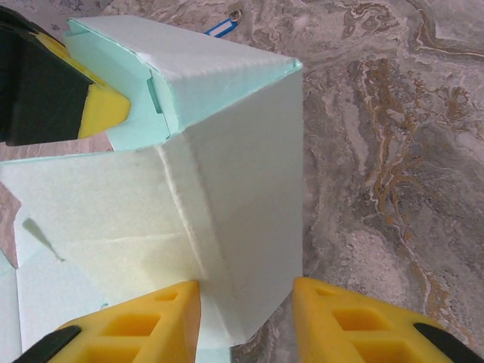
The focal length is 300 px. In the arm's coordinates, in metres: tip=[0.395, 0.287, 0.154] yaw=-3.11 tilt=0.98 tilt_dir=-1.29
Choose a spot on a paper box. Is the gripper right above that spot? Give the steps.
Paper box: pixel (193, 197)
Going straight down, the gripper lands at: (266, 300)
Gap right in the picture ≈ -0.001 m
Gap up in the picture ≈ 0.019 m
Picture right, in the arm's axes = (cos(yaw), sin(yaw)) = (cos(-3.11), sin(-3.11)) = (-1.000, -0.032)
Picture up, in the arm's axes = (-sin(yaw), cos(yaw)) = (0.032, -1.000)
Move = gap right × picture right + gap up × picture up = -0.001 × (-1.000, -0.032) + 0.019 × (0.032, -1.000) = (0.002, -0.019) m
Goal = tip + move = (0.395, 0.287) + (0.002, -0.019) = (0.397, 0.268) m
Length of the move = √(0.002² + (-0.019)²) = 0.019 m
Lined up (within 0.02 m)? 0.019 < 0.02, so yes
